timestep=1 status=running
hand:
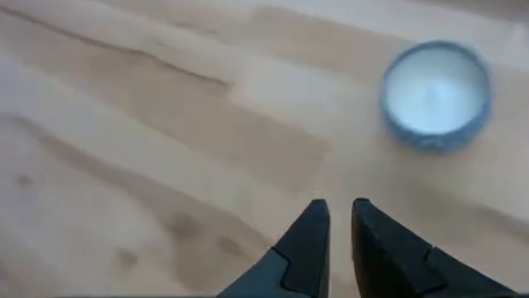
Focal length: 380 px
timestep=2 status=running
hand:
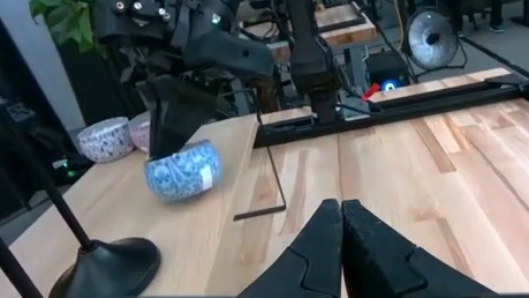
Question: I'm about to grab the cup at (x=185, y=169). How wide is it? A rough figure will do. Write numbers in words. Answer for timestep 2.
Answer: Four centimetres.

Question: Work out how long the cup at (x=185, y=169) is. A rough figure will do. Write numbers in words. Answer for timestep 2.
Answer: Six centimetres.

